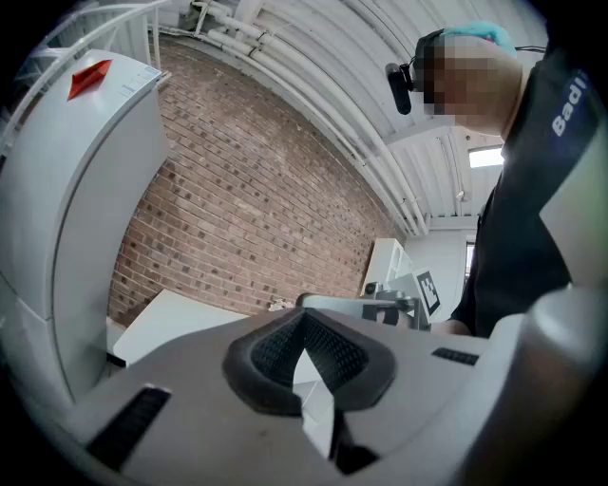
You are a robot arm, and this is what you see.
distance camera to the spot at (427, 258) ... 2.18 meters.
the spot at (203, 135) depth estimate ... 0.72 meters.
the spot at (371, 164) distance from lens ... 1.50 meters.
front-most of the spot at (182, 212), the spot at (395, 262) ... The spot at (182, 212).
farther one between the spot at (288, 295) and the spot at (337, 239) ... The spot at (337, 239).
